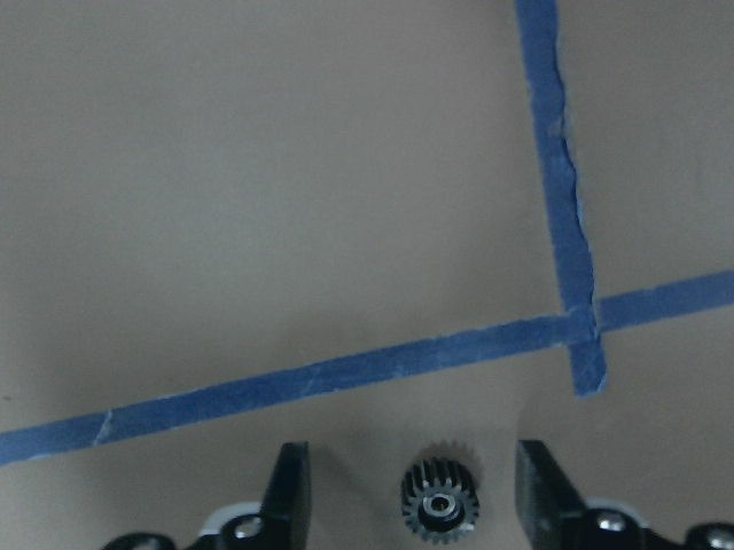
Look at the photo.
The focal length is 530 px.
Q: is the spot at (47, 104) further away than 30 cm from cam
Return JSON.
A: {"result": false}
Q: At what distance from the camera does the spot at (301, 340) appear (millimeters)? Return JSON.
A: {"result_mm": 150}
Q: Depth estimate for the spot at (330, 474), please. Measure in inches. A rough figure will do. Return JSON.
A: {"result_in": 6}
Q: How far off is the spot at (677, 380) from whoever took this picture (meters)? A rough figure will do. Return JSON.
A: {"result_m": 0.15}
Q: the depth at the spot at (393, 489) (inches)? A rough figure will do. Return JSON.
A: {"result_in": 6}
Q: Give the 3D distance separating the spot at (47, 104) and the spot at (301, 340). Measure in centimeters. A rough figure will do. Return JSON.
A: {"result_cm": 9}
